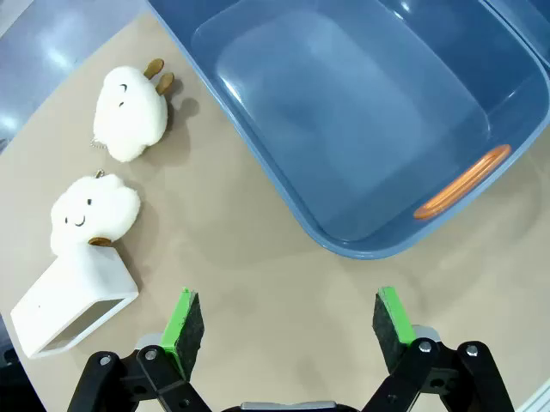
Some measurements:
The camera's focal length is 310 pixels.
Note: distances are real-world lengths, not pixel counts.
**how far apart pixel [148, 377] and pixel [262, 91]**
24.2 cm

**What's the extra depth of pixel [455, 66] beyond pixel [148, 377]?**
14.6 cm

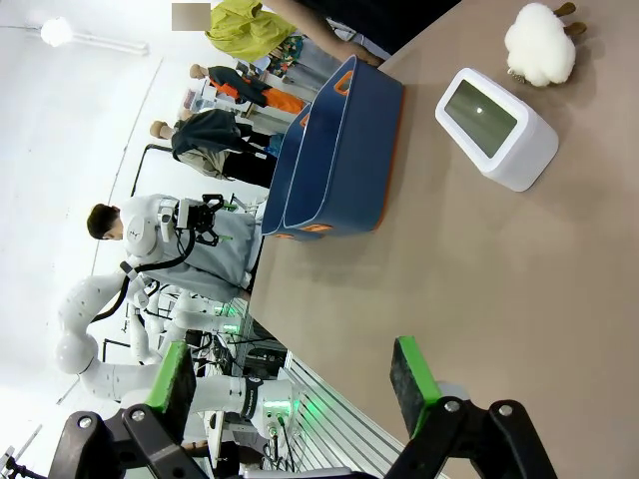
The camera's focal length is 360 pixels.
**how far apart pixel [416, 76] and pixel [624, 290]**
44.7 cm

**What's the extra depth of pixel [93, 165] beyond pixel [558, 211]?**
375.9 cm

